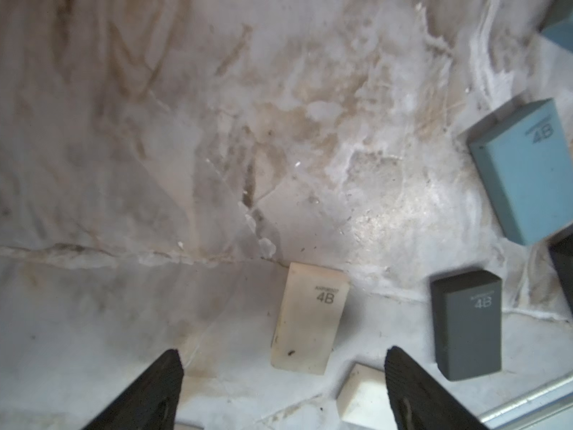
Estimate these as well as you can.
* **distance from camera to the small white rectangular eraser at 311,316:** 10.1 cm
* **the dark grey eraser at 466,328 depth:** 9.9 cm
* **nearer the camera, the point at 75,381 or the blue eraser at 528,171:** the blue eraser at 528,171
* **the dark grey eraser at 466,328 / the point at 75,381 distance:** 17.5 cm
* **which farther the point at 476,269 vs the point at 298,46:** the point at 476,269
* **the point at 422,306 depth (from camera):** 10.7 cm
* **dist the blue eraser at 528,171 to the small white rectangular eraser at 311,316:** 9.4 cm
